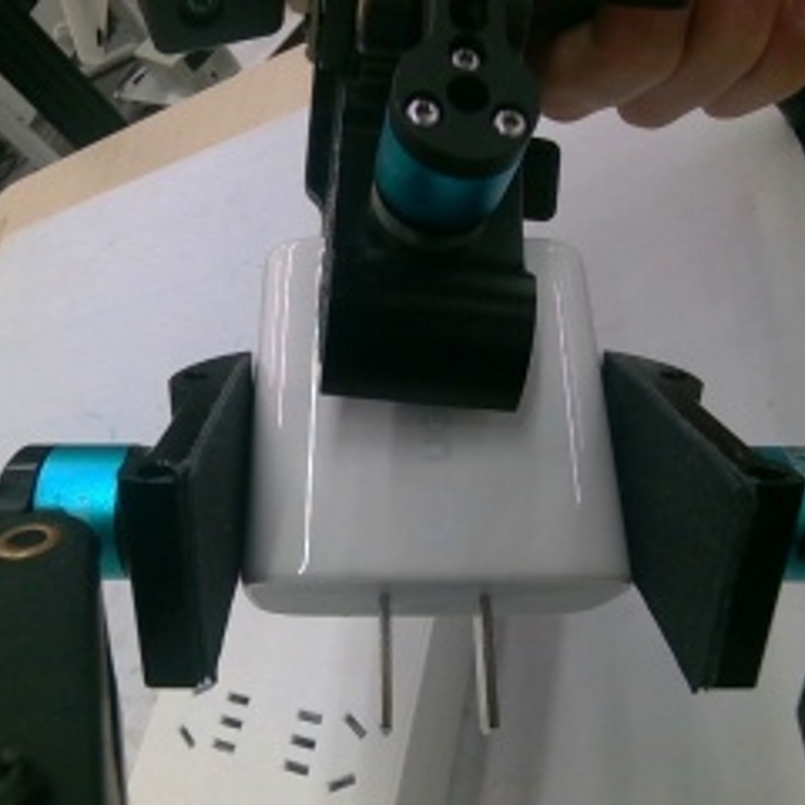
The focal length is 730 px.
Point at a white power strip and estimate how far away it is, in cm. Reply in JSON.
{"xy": [270, 739], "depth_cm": 19.9}
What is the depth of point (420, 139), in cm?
8.3
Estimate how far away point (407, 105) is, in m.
0.086
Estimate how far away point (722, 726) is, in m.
0.177
